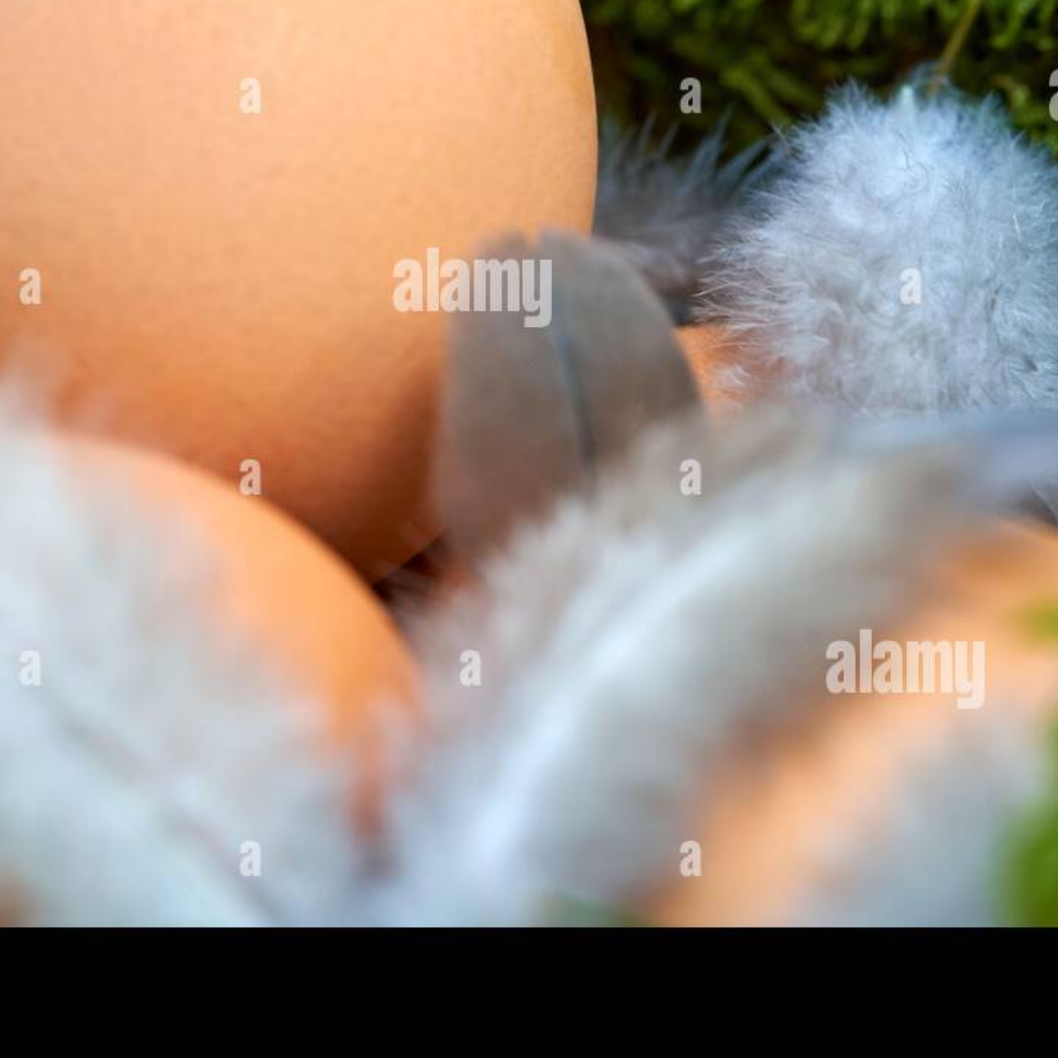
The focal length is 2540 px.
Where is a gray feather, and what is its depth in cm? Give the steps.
Location: (549, 391)
Edges: (451, 539), (633, 272)
Size in pixels = sqrt((633 - 451)^2 + (539 - 272)^2) = 323 px
Physical size: about 1.8 cm
Depth = focal length * physical size / size in pixels = 2540 * 1.8 / 323 = 14.2 cm
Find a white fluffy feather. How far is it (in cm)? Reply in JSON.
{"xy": [661, 650], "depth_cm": 12.1}
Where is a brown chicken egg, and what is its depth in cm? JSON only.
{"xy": [213, 88], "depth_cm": 14.4}
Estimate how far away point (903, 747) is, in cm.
12.0
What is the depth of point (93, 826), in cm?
11.8
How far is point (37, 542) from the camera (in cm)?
12.3
